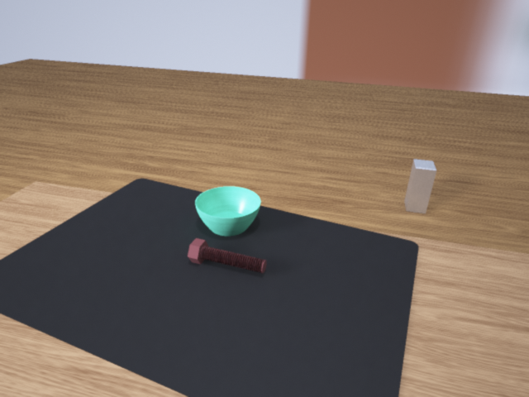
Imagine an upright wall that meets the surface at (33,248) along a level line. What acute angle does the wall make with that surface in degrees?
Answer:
90
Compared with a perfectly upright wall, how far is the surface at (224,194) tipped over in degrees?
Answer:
19
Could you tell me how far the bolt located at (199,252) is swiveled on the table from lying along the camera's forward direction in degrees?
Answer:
72
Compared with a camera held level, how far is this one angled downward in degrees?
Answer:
29
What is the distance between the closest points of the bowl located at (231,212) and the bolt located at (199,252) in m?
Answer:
0.038
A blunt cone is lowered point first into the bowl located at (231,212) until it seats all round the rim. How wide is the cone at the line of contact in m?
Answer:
0.105
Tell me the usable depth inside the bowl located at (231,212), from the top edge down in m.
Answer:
0.041
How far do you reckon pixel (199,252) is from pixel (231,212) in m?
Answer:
0.147
